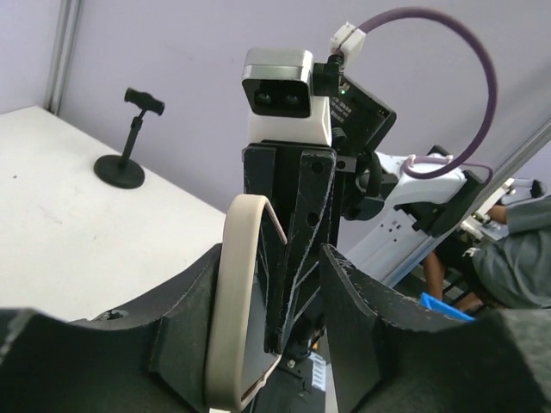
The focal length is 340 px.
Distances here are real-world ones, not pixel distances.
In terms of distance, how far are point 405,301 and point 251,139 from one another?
0.585 ft

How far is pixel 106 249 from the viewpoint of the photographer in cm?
62.0

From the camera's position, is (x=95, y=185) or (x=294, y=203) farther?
(x=95, y=185)

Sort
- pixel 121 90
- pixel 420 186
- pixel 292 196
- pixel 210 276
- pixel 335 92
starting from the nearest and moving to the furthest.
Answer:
pixel 210 276 → pixel 335 92 → pixel 292 196 → pixel 420 186 → pixel 121 90

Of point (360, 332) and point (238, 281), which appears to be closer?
point (360, 332)

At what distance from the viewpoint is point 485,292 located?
2065 millimetres

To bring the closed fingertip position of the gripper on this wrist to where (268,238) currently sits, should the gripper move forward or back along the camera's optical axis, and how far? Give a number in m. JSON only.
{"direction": "forward", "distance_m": 0.060}

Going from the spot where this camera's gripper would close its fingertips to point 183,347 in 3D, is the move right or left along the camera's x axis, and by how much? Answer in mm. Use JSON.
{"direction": "left", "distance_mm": 20}

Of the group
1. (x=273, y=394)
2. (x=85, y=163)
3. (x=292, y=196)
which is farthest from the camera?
(x=85, y=163)

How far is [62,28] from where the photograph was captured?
760 mm

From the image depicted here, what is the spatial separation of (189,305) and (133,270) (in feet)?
1.936

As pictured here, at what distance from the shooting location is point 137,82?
81.9 cm

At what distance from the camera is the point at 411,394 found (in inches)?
2.18

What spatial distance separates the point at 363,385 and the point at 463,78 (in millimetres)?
787

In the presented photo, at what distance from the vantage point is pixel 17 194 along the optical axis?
610 mm

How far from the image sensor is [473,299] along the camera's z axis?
2234 mm

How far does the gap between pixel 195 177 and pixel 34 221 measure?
406mm

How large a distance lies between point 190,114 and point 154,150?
0.150m

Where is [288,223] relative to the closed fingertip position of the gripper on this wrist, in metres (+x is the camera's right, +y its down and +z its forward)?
(0.009, -0.009, 0.082)

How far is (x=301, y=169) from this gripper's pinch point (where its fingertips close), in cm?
7.8

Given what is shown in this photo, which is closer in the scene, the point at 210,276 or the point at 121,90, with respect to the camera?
the point at 210,276

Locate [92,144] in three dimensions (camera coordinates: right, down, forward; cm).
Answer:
(-45.5, -16.7, 82.4)

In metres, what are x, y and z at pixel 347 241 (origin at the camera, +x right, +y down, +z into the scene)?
(0.195, 0.082, 0.943)

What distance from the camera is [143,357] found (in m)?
0.056

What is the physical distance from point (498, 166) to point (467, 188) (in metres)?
0.370

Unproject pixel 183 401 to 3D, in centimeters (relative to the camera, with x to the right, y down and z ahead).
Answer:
(-2.3, 4.6, 8.0)

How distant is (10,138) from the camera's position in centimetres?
70.0
